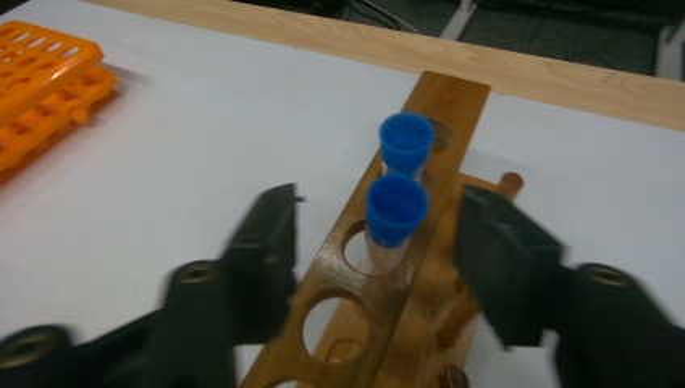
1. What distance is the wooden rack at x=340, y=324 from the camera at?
180 mm
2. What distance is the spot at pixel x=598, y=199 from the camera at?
229 mm
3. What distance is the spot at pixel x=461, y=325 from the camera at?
149 mm
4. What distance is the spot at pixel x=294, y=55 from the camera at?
349 mm
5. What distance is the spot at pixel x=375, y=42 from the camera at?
388 mm
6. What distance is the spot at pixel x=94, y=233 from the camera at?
241 mm
